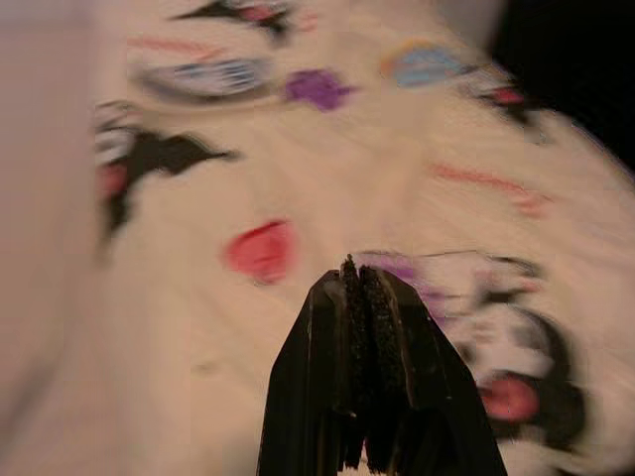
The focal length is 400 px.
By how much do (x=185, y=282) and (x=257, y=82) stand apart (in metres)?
0.369

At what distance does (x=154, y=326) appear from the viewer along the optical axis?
37.6 cm

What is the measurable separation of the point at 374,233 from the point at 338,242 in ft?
0.147

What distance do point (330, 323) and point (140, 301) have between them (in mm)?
366

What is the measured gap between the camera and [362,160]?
0.539 metres

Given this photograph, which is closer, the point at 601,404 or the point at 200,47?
the point at 601,404

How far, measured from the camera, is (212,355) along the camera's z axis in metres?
0.354

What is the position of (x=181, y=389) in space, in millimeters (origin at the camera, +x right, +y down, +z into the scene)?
(-116, 132, 339)

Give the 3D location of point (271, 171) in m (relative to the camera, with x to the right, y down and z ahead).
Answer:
(-0.059, -0.078, 0.501)

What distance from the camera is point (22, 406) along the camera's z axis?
35.7 centimetres

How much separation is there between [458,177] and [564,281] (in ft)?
0.598

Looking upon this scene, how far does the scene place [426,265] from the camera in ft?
1.424

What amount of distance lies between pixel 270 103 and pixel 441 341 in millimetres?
568

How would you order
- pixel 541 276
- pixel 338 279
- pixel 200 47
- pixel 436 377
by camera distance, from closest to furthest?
pixel 436 377, pixel 338 279, pixel 541 276, pixel 200 47

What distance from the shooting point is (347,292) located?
0.090 m

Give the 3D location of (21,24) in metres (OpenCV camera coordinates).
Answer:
(-0.599, -0.423, 0.807)

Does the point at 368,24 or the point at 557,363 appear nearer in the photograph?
the point at 557,363

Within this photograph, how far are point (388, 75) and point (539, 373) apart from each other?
0.539 metres

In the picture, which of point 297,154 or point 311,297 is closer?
point 311,297

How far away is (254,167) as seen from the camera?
19.75 inches

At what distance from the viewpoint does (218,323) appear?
14.61 inches

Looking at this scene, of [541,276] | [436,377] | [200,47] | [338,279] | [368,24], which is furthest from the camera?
[368,24]

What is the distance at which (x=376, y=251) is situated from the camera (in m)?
0.438
